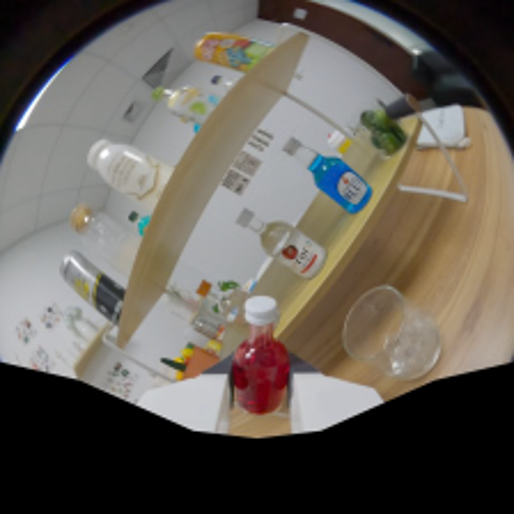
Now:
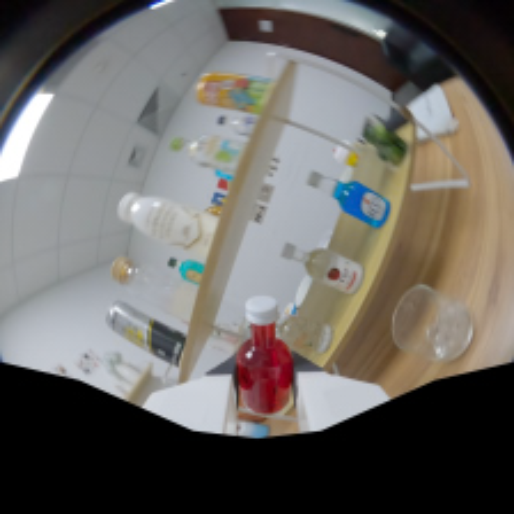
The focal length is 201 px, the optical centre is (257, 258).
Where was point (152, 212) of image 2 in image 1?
[116, 158]
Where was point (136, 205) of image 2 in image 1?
[105, 152]
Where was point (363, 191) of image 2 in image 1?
[345, 170]
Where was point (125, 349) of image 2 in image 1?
[82, 305]
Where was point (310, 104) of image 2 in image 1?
[319, 92]
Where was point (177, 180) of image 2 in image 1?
[166, 139]
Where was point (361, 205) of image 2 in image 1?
[338, 183]
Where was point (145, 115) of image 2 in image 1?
[152, 73]
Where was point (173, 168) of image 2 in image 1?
[165, 127]
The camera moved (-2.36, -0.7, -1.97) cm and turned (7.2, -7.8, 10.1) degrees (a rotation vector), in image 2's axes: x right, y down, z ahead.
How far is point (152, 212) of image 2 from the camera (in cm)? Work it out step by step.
Same point in image 1: (116, 158)
Lens distortion: too large to triangulate
Estimated depth ≈ 20.6 cm
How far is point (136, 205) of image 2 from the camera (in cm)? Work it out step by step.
Same point in image 1: (105, 152)
Lens distortion: too large to triangulate
Estimated depth ≈ 21.3 cm
